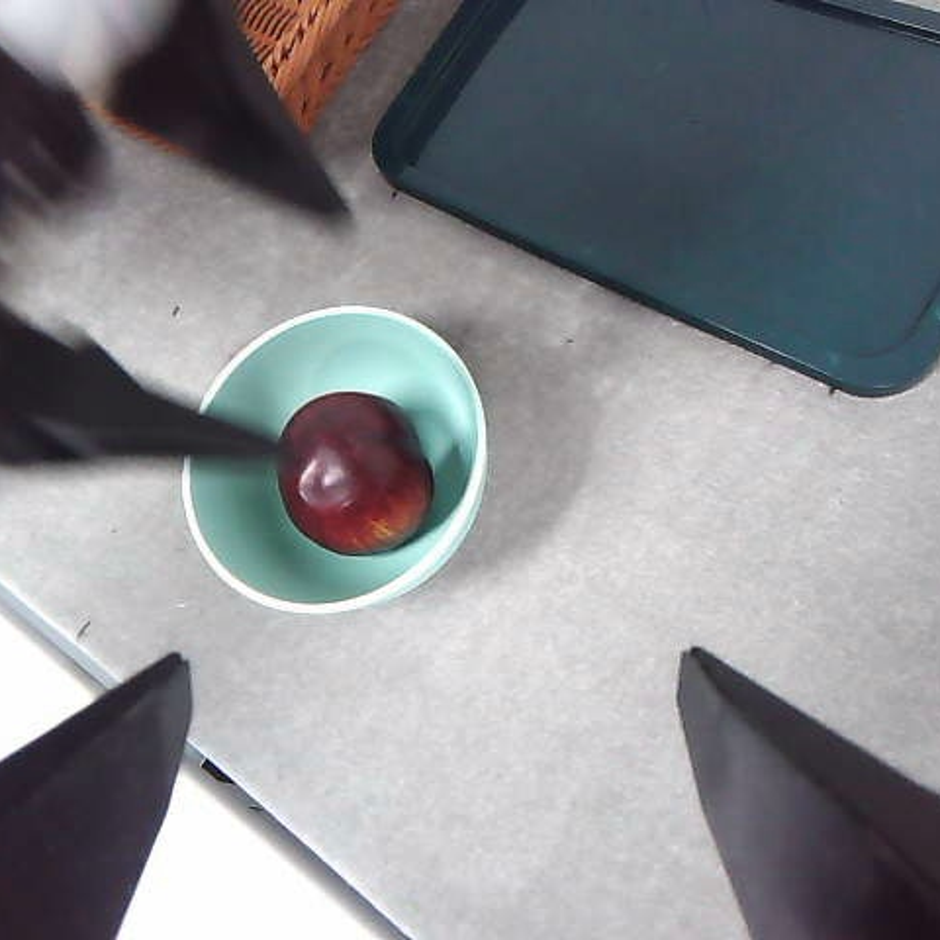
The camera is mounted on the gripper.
1. Determine how far the end effector tips are from the teal bowl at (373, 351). Tell me briefly.
The teal bowl lies roughly 24.5 centimetres from the fingertips.
2. Operator question: is the dark tray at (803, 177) on the right of the gripper? Return a boolean.
true
3. how much do we shift the wrist sideways to center the fingers on the dark red fruit
Use a full sentence.
Lining my fingers up with the dark red fruit takes a sideways move of 2.9 centimetres to the left.
4. Find the left/right offset of the basket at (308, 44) relative to the tips of the gripper. Use a full sentence.
The lateral move that lines the hand up with the basket is 5.5 centimetres to the left.
5. Along the approach vector, what's the offset from the TCP to the dark red fruit? Use a full sentence.
The forward distance from the fingertips along the gripper's pointing direction to the dark red fruit is 19.1 centimetres.
